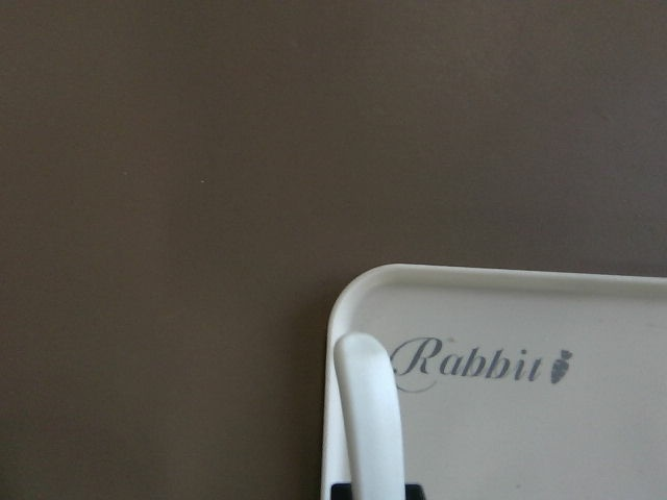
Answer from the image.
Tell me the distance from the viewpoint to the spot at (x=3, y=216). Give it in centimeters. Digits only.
26.9
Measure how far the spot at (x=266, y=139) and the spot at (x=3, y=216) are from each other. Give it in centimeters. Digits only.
15.5
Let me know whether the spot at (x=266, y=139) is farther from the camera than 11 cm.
Yes.
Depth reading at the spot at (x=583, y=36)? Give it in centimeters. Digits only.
24.1
